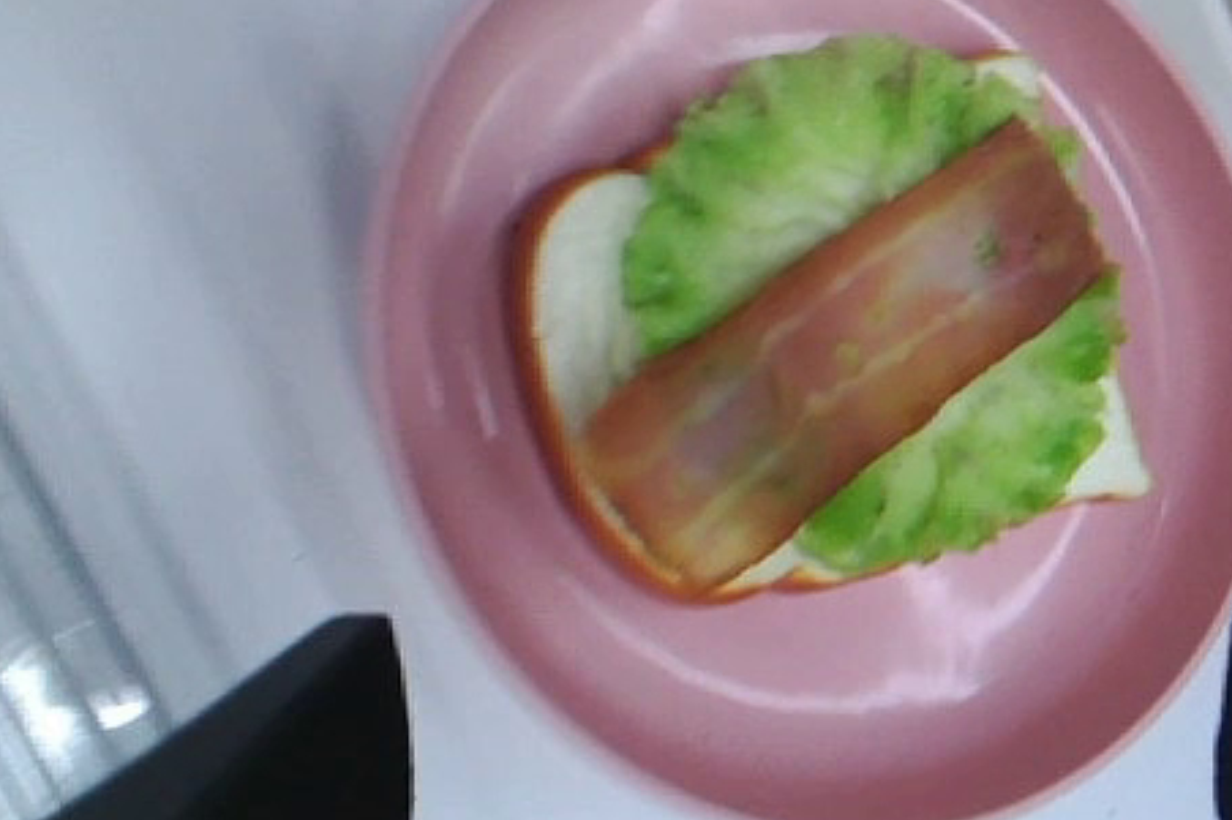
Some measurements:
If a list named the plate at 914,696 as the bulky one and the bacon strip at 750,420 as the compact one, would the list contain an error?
no
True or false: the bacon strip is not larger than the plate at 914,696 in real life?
true
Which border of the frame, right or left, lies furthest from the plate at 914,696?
left
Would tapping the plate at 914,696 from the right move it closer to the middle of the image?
yes
